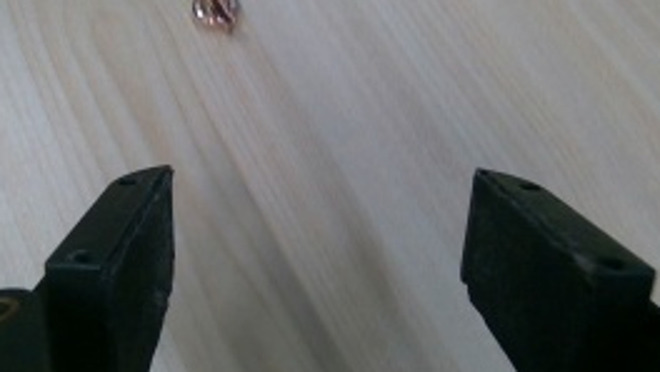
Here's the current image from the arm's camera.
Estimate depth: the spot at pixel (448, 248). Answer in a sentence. From where the picture was taken, the spot at pixel (448, 248) is about 14.1 centimetres away.
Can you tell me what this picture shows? Two black gripper fingers reach over a pale wood-grain surface, with a small shiny copper-coloured object near the top edge.
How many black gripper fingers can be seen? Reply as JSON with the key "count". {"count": 2}
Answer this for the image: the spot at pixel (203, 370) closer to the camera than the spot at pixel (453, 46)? Yes
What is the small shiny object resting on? A light wood-grain surface
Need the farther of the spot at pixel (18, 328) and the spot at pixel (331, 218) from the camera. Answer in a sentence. Checking the spot at pixel (18, 328) against the spot at pixel (331, 218), the farther from the camera turns out to be the spot at pixel (331, 218).
